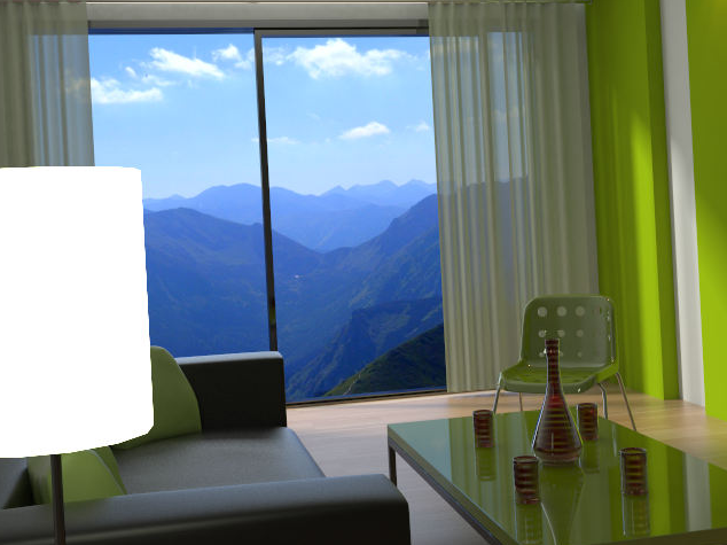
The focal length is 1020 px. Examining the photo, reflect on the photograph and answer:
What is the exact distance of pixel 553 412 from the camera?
323cm

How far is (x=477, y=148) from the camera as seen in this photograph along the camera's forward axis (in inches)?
260

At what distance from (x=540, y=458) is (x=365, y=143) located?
978 cm

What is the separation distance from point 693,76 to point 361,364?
796 centimetres

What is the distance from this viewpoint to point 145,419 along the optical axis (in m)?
1.54

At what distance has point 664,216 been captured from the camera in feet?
19.8

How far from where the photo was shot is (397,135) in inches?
501

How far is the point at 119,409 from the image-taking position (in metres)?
1.49

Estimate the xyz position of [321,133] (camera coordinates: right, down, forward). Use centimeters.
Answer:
(-52, -174, 1273)

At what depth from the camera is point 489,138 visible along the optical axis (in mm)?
6590

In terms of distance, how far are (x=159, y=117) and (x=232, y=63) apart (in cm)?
111

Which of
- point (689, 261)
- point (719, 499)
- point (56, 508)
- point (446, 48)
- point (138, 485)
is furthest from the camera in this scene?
point (446, 48)

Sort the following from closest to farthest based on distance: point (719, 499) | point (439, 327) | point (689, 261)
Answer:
1. point (719, 499)
2. point (689, 261)
3. point (439, 327)

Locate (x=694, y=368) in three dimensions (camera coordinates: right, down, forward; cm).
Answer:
(193, 56, 588)

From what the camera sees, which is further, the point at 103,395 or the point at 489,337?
the point at 489,337

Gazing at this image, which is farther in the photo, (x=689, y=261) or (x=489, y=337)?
(x=489, y=337)

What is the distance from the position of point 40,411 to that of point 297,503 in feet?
2.08

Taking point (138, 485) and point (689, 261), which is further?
point (689, 261)

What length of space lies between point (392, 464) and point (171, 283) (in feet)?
28.8

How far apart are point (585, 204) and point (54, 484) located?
5.73m

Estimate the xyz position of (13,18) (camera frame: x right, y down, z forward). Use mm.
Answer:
(-2065, -1499, 6059)

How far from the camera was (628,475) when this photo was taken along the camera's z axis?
2.85 meters

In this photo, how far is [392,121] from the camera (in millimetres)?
12705
